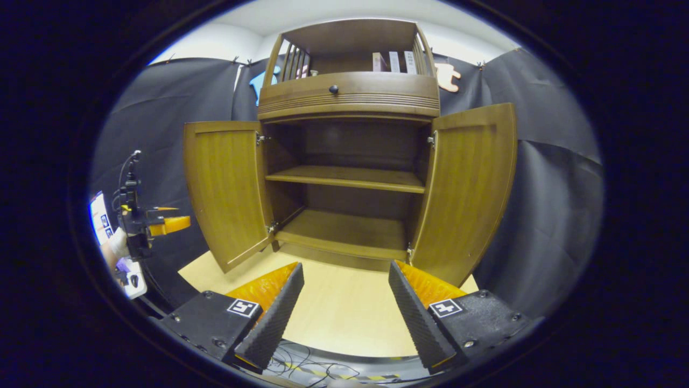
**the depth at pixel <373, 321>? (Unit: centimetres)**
38.0 centimetres

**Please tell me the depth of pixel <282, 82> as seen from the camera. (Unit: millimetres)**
403 millimetres

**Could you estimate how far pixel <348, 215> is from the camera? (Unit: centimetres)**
88.9 centimetres

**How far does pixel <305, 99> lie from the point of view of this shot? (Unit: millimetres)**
418 millimetres

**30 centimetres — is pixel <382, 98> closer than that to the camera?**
no

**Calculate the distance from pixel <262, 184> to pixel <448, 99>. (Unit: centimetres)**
110.8 centimetres

